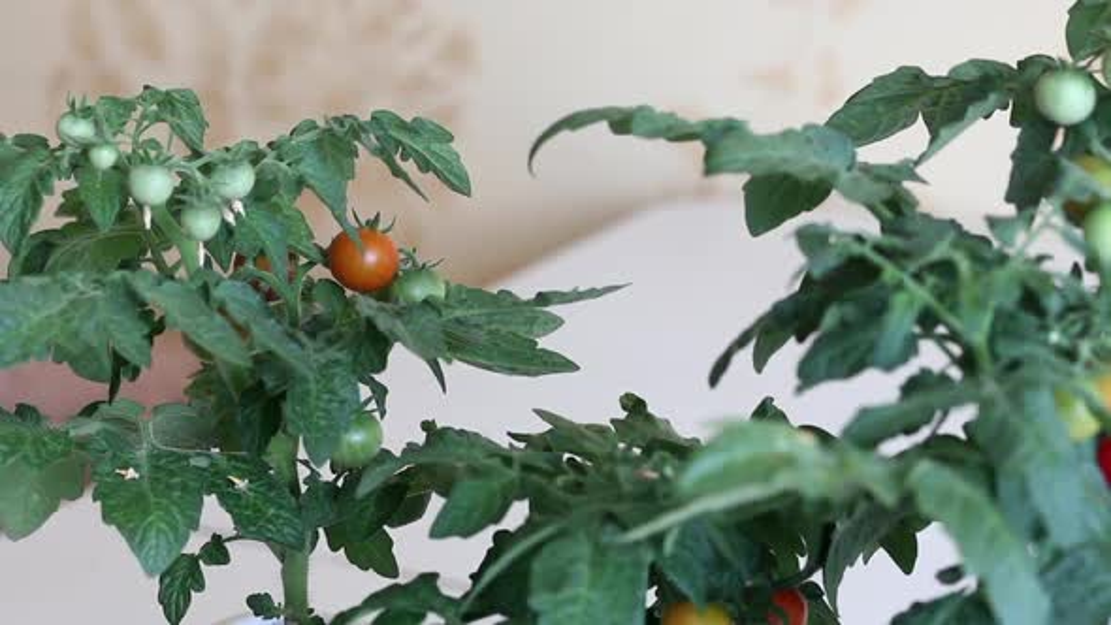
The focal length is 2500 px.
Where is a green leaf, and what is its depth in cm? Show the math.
Pixel: (778, 469)
Edges: (684, 467), (889, 471)
Apparent span = sqrt((889 - 684)^2 + (471 - 467)^2) = 205 px
Actual span: about 5.4 cm
Distance from the camera = focal length * actual span / apparent span = 2500 * 5.4 / 205 = 65.9 cm
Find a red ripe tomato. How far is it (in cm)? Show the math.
Pixel: (364, 260)
Edges: (328, 258), (400, 264)
Apparent span = sqrt((400 - 328)^2 + (264 - 258)^2) = 72 px
Actual span: about 2.7 cm
Distance from the camera = focal length * actual span / apparent span = 2500 * 2.7 / 72 = 93.8 cm
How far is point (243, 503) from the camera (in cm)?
87.5
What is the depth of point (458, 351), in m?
0.884
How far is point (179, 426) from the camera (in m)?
0.913
